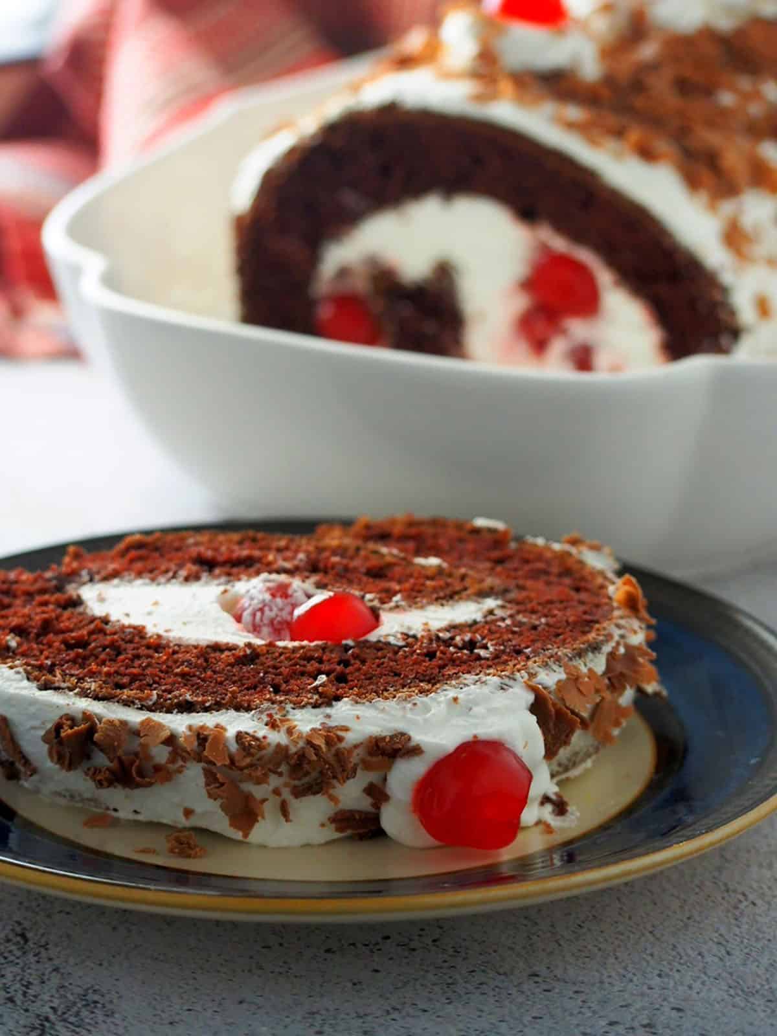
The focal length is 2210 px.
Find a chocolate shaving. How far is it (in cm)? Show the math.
Position in the image: (552, 720)
Edges: (537, 684), (564, 747)
Apparent size = √((564 - 537)² + (747 - 684)²) = 69 px
Physical size ≈ 1.2 cm
Distance = focal length · physical size / apparent size = 2210 · 1.2 / 69 = 38.4 cm
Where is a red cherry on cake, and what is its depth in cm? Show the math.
Position in the image: (474, 796)
Edges: (422, 825), (528, 766)
Apparent size = √((528 - 422)² + (825 - 766)²) = 121 px
Physical size ≈ 2.1 cm
Distance = focal length · physical size / apparent size = 2210 · 2.1 / 121 = 38.4 cm
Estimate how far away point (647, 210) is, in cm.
58.8
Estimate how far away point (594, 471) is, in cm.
52.7
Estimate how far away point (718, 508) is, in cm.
54.6
